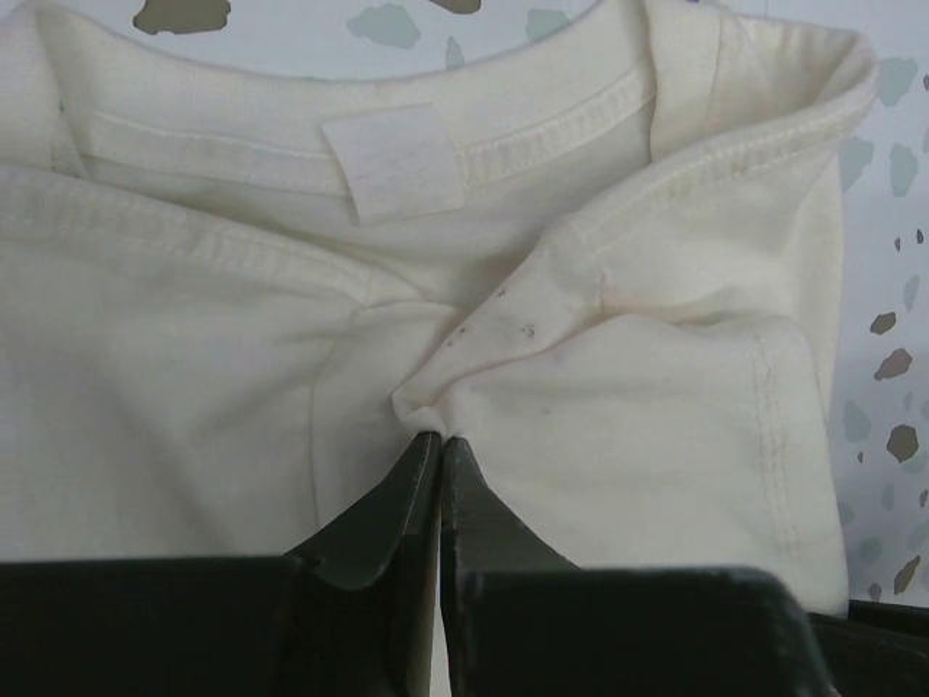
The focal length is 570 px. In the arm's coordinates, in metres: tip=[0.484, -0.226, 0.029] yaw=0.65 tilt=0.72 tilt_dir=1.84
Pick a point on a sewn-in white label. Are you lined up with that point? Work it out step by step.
Sewn-in white label: pixel (395, 153)
Spot straight below the gripper: (431, 433)
Gap right in the picture ≈ -0.009 m
Gap up in the picture ≈ 0.074 m
Picture right, in the arm's axes = (cos(yaw), sin(yaw)) = (cos(0.65), sin(0.65)) = (0.796, 0.605)
Picture up, in the arm's axes = (-sin(yaw), cos(yaw)) = (-0.605, 0.796)
Move = gap right * picture right + gap up * picture up = -0.009 * (0.796, 0.605) + 0.074 * (-0.605, 0.796) = (-0.052, 0.053) m
New position = tip + move = (0.484, -0.226) + (-0.052, 0.053) = (0.432, -0.173) m
Distance to move = sqrt((-0.052)^2 + 0.053^2) = 0.074 m
Lined up (within 0.02 m)? 0.074 >= 0.02, so no
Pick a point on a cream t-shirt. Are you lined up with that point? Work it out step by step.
Cream t-shirt: pixel (227, 352)
Spot straight below the gripper: (431, 433)
Gap right in the picture ≈ -0.051 m
Gap up in the picture ≈ 0.026 m
Picture right, in the arm's axes = (cos(yaw), sin(yaw)) = (cos(0.65), sin(0.65)) = (0.796, 0.605)
Picture up, in the arm's axes = (-sin(yaw), cos(yaw)) = (-0.605, 0.796)
Move = gap right * picture right + gap up * picture up = -0.051 * (0.796, 0.605) + 0.026 * (-0.605, 0.796) = (-0.056, -0.010) m
New position = tip + move = (0.484, -0.226) + (-0.056, -0.010) = (0.428, -0.236) m
Distance to move = sqrt((-0.056)^2 + (-0.010)^2) = 0.057 m
Lined up (within 0.02 m)? 0.057 >= 0.02, so no
